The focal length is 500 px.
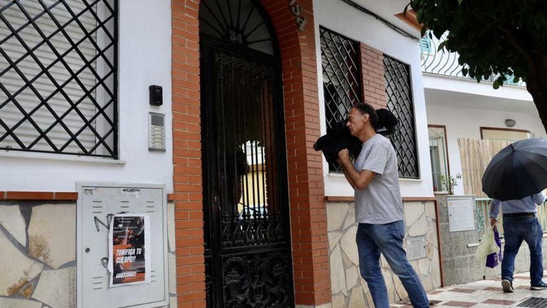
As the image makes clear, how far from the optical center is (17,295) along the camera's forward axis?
317 cm

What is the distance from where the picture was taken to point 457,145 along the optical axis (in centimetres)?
1352

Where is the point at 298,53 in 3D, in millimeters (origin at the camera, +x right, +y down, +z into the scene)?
(297, -1186, 5941)

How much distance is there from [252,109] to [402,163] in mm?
3134

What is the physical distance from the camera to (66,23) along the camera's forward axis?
3.77 metres

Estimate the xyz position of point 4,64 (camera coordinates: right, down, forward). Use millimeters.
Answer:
(-1864, -619, 3488)

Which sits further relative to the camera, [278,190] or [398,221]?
[278,190]

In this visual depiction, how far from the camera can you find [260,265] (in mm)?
5402

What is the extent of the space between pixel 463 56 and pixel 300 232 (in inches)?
99.3

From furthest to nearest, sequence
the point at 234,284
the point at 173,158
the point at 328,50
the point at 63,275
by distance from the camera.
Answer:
the point at 328,50 > the point at 234,284 > the point at 173,158 > the point at 63,275

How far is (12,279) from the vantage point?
3152mm

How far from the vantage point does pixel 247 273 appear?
17.2 feet

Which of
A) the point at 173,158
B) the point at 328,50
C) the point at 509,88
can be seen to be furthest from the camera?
the point at 509,88

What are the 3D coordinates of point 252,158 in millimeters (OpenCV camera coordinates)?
(-230, 55, 5566)

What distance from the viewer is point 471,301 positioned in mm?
6586

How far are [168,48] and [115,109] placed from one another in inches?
29.1

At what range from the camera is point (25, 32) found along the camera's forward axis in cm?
362

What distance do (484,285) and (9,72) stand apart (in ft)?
24.1

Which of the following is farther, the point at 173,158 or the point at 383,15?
the point at 383,15

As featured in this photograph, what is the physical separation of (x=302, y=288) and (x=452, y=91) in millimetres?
8182

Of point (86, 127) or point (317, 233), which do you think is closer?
point (86, 127)

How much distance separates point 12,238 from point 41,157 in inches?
21.7

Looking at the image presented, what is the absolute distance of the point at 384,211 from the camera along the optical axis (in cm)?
437
